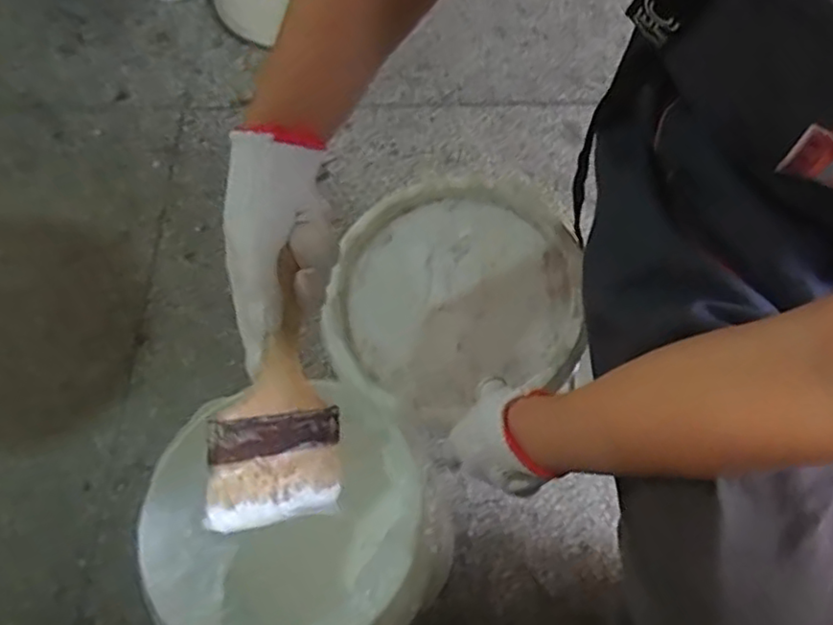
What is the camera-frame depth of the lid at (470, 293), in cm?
60.3
